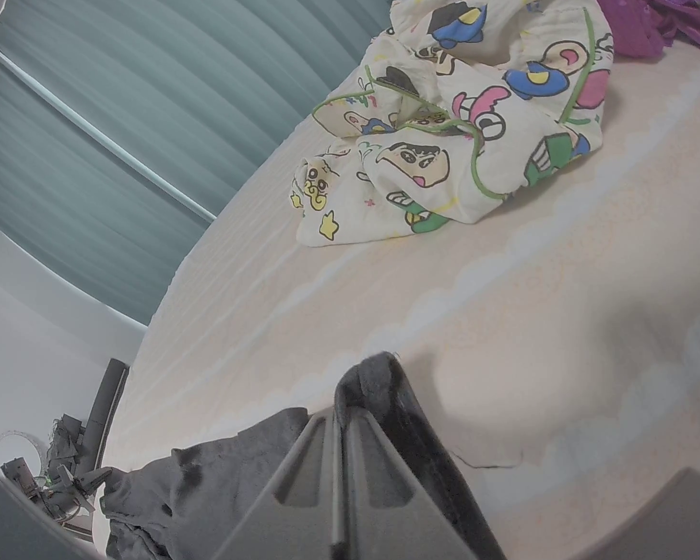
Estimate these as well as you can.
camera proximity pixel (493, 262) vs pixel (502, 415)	pixel (502, 415)
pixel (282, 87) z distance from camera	1065mm
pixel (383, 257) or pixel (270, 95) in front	pixel (383, 257)
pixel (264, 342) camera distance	195mm
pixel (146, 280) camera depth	1664mm
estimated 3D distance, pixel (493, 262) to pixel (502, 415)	65mm
